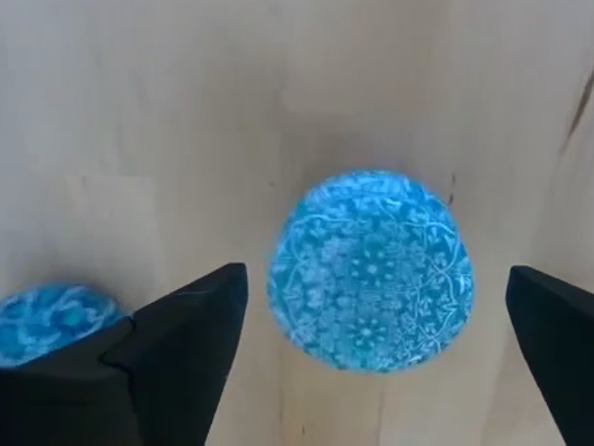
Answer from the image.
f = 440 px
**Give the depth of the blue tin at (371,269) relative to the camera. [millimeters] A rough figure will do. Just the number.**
108

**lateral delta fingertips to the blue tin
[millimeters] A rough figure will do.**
left: 1

